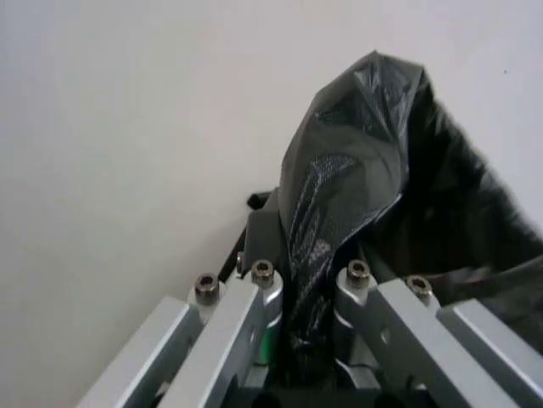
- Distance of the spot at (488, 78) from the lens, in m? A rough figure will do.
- 0.48m
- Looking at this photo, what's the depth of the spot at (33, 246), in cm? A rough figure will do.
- 32cm
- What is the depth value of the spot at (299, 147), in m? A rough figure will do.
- 0.11m
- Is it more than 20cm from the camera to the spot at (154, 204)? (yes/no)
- Yes
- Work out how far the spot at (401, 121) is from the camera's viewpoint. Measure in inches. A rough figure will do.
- 4in
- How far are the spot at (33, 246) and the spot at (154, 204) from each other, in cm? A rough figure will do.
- 14cm
